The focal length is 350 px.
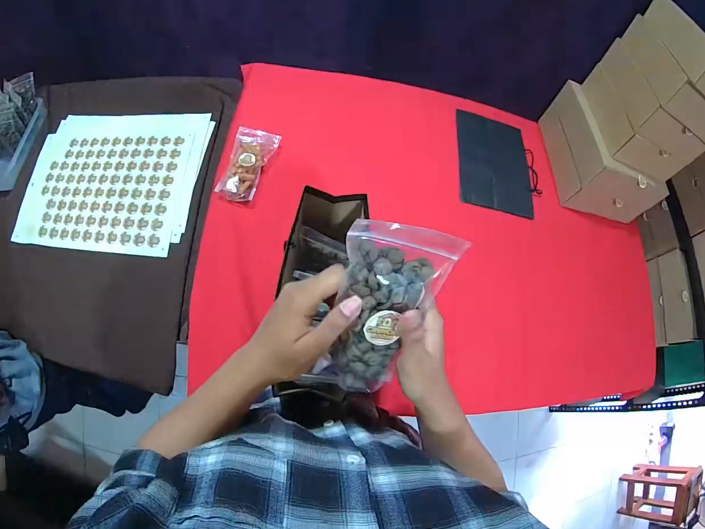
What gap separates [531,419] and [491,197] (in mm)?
1294

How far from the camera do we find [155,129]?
2.452ft

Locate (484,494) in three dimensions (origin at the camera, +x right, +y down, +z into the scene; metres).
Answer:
(0.123, 0.209, 0.253)

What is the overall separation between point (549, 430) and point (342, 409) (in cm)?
166.5

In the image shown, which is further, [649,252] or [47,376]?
[649,252]

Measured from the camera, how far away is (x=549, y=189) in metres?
0.84

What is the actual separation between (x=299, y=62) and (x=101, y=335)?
31.11 inches

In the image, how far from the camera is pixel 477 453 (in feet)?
1.17

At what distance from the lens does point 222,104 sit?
794 millimetres

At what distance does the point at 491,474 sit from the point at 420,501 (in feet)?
0.61

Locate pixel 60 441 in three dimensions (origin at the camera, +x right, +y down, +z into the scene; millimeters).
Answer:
(-1360, 857, 1059)

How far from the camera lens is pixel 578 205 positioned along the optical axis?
2.672ft

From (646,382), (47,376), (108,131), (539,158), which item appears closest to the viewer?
(47,376)

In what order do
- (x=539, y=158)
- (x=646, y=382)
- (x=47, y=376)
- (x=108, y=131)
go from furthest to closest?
(x=646, y=382) > (x=539, y=158) > (x=108, y=131) > (x=47, y=376)

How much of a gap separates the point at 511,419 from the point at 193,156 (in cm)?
168.5

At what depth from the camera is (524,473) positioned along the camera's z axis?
4.624ft

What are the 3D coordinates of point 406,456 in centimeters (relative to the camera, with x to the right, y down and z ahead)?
(5.6, 19.3, 31.3)

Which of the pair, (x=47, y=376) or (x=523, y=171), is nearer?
(x=47, y=376)

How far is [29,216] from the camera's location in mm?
612

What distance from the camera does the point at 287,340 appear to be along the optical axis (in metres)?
0.29

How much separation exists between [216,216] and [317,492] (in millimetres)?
582

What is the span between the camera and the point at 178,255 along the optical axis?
681 millimetres
